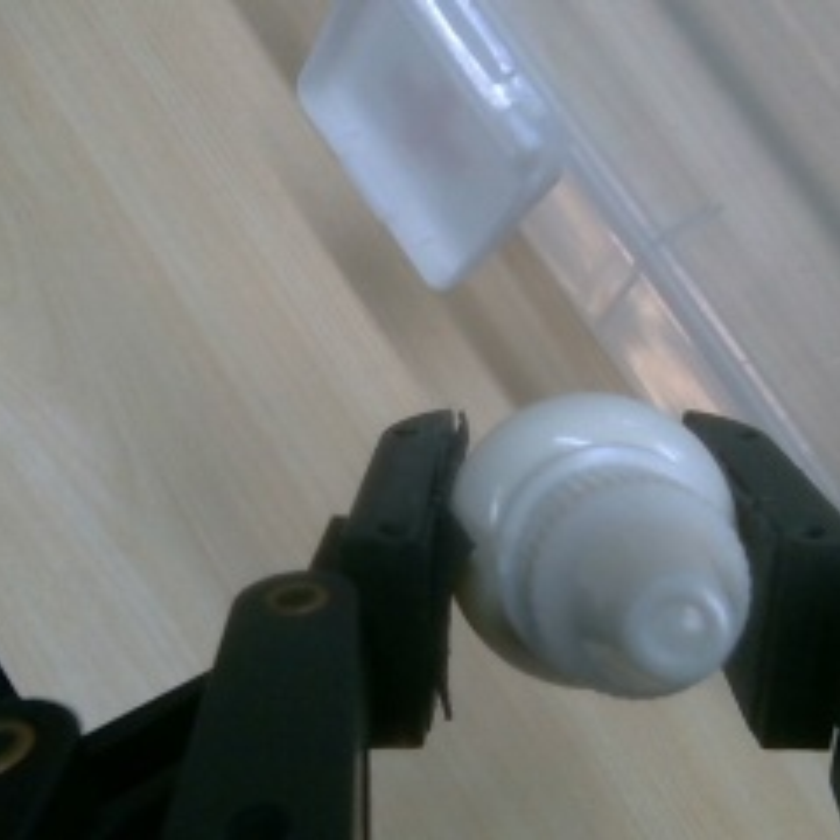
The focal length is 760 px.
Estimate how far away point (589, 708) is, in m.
0.243
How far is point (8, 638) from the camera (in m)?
0.236
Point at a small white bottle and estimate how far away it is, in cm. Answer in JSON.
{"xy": [603, 589], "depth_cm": 6.7}
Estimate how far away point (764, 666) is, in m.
0.077
